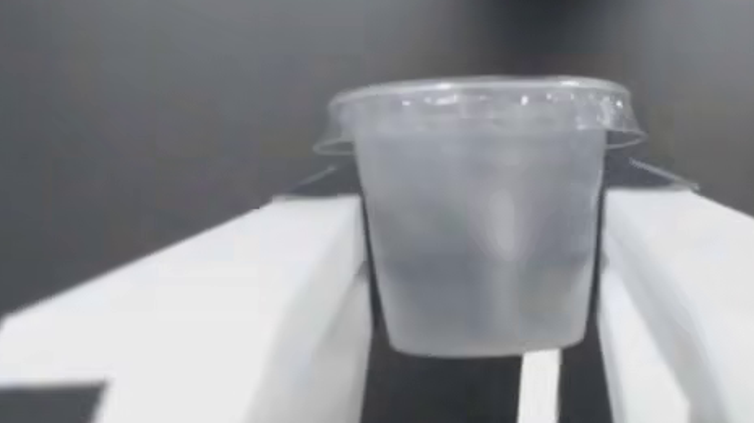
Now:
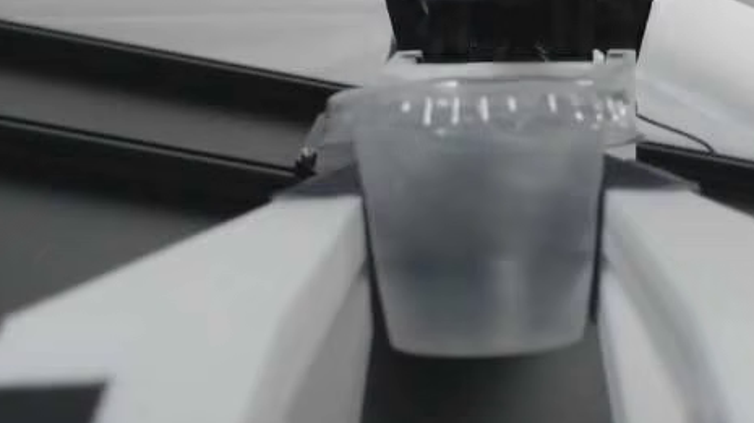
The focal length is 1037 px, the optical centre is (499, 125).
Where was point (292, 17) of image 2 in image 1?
out of view
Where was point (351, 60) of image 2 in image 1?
out of view
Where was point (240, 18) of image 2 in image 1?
out of view
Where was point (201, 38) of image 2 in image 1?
out of view
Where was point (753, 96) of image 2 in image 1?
out of view
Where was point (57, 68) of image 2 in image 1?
out of view
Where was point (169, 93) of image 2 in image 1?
out of view
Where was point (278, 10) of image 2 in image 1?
out of view
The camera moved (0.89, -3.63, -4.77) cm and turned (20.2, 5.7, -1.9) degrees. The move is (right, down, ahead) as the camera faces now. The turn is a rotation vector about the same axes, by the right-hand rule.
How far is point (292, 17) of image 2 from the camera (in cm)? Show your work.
Same point in image 1: out of view, so can't triangulate
Depth ≈ 84.9 cm
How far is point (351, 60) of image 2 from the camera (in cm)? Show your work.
Same point in image 1: out of view, so can't triangulate
Depth ≈ 83.1 cm
